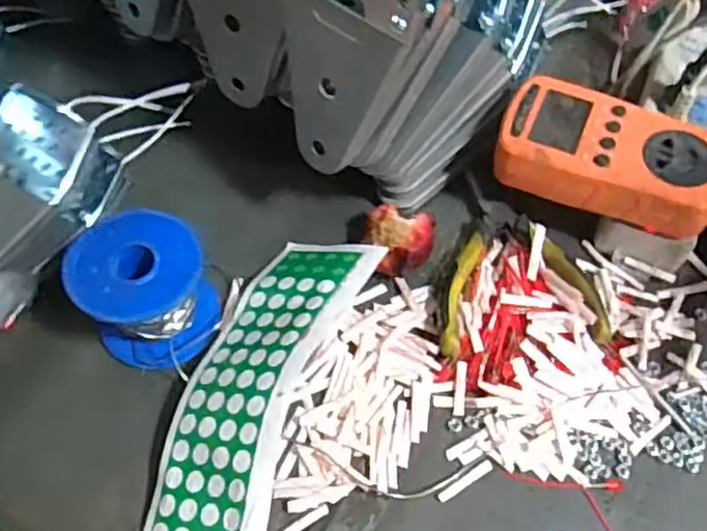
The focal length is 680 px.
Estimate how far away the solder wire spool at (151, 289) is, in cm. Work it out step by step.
Edge pixels: (63, 289), (218, 289)
Real span ≈ 8.2 cm
Span in the image = 218 - 63 = 155 px
Depth = focal length · real span / span in the image = 680 · 8.2 / 155 = 36.0 cm
